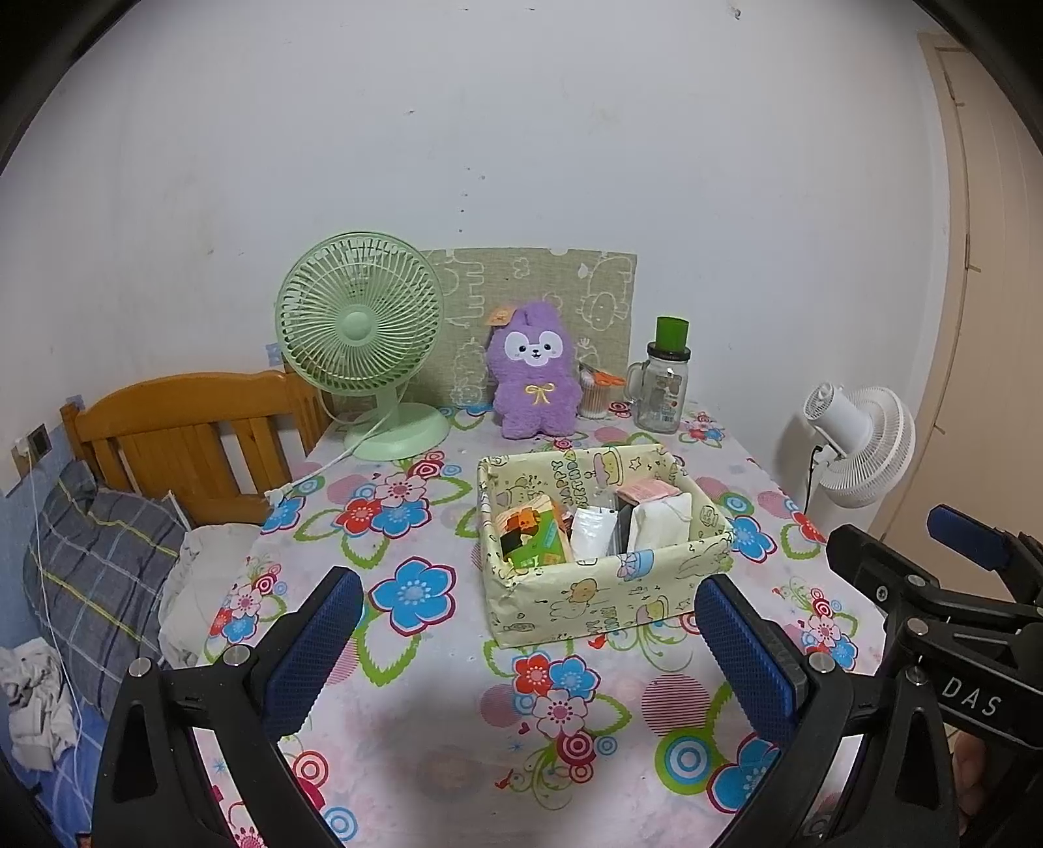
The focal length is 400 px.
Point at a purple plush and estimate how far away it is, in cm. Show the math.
Pixel: (530, 357)
Edges: (496, 376), (574, 365)
Apparent span = sqrt((574 - 496)^2 + (376 - 365)^2) = 79 px
Physical span ≈ 12.4 cm
Depth = focal length * physical span / apparent span = 400 * 12.4 / 79 = 62.8 cm
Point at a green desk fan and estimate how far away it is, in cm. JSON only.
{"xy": [360, 304], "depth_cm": 41.0}
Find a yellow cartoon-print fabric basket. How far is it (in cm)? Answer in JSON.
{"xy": [620, 590], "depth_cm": 27.7}
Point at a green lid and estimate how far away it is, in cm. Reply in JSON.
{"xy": [671, 331], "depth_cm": 56.7}
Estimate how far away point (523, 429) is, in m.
0.610
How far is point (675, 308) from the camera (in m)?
0.676
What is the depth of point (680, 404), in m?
0.619
